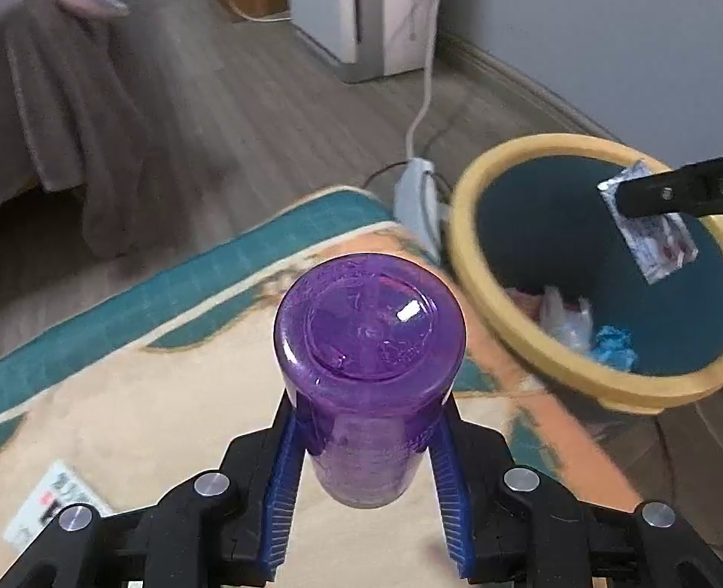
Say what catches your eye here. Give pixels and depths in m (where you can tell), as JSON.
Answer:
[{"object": "yellow-rimmed bin", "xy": [603, 386], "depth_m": 0.228}, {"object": "silver wrapper", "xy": [655, 243], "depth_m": 0.197}, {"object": "patterned rug", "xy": [129, 386], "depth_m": 0.269}, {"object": "printed box", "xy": [50, 507]}]

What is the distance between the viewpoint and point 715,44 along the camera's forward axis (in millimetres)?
438

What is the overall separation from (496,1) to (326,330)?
980 mm

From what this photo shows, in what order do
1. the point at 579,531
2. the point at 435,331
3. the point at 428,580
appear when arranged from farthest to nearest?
the point at 428,580, the point at 435,331, the point at 579,531

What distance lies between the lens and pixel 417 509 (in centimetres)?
22.1

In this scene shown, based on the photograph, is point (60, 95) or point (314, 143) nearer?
point (60, 95)

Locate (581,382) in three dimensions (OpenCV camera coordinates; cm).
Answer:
(12.2, 5.0, 23.4)

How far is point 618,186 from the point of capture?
0.20 metres

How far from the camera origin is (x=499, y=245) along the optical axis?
41.9 centimetres

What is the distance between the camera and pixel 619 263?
432 mm

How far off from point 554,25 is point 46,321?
39.41 inches

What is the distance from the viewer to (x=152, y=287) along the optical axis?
306mm

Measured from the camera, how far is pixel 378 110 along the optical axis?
888 millimetres

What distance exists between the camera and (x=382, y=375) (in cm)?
7.7

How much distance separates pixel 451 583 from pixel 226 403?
16.3 cm

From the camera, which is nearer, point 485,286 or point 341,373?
point 341,373

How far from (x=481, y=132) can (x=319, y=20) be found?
48.6cm

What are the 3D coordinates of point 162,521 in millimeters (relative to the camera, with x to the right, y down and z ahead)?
(-32, 37, 64)
